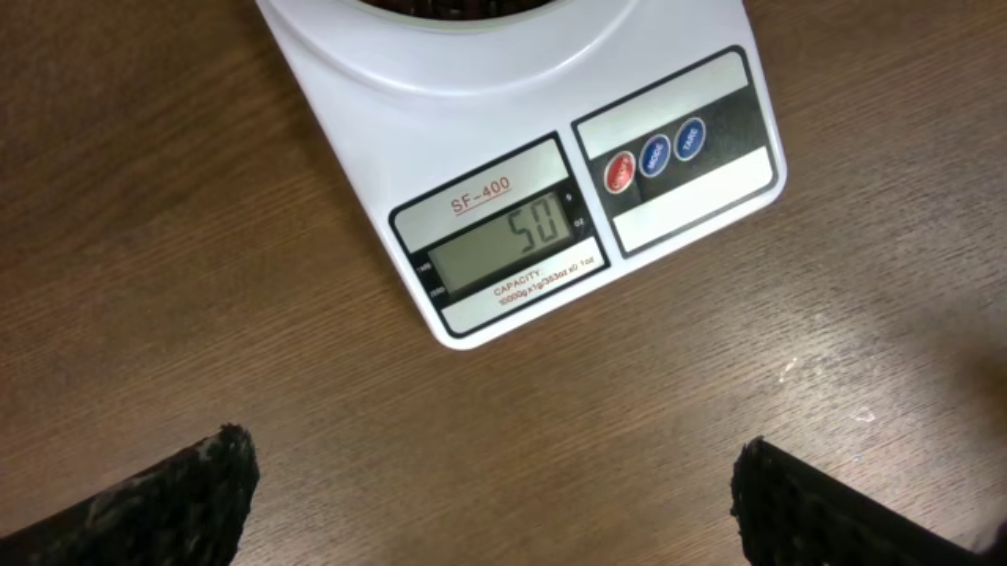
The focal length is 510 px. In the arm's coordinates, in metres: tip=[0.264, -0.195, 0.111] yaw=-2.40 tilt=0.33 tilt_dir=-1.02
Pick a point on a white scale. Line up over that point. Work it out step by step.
White scale: pixel (554, 135)
Where the gripper would land: (483, 336)
Offset right in the picture ≈ 0.024 m
Offset up in the picture ≈ 0.075 m
Picture right, in the arm's axes = (cos(yaw), sin(yaw)) = (cos(-2.40), sin(-2.40)) = (-0.737, -0.675)
Picture up, in the arm's axes = (-sin(yaw), cos(yaw)) = (0.675, -0.737)
Move = offset right · picture right + offset up · picture up = 0.024 · (-0.737, -0.675) + 0.075 · (0.675, -0.737) = (0.033, -0.071) m
Goal = tip + move = (0.264, -0.195) + (0.033, -0.071) = (0.297, -0.266) m
Length of the move = √(0.033² + (-0.071)²) = 0.078 m
Lined up already (within 0.02 m)? 0.078 ≥ 0.02, so no
